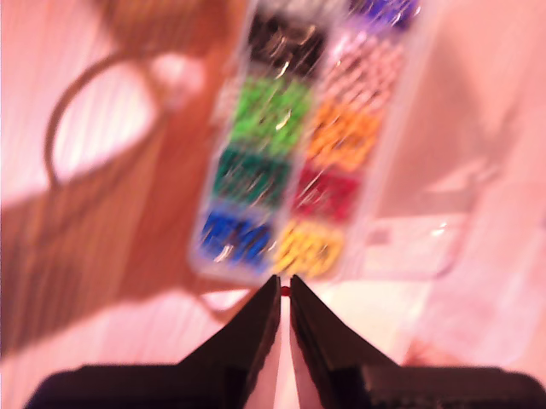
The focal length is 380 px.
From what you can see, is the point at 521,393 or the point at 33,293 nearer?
the point at 521,393

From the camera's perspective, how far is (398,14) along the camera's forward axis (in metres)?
0.148

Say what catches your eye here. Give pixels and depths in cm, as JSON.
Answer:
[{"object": "red pin", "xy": [285, 291], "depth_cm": 12.1}]

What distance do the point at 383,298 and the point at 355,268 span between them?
0.024 meters

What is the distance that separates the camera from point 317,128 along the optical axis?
0.502 ft

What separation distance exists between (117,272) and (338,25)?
0.133m

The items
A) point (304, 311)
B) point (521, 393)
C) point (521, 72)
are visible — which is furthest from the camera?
point (521, 72)

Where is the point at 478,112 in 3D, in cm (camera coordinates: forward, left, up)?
(16.9, -8.7, 4.1)

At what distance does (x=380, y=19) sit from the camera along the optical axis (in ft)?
0.483

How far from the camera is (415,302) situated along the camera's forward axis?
0.185 m

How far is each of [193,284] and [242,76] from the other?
9.0 centimetres

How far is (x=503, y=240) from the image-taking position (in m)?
0.185

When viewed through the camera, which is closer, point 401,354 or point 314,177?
point 314,177

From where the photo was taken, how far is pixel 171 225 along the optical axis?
0.162 meters

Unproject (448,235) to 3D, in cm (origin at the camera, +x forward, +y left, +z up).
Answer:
(18.0, -7.9, -1.3)

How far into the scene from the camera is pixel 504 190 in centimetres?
17.9

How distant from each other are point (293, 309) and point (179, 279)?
76 mm

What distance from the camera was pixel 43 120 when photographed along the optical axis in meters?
0.147
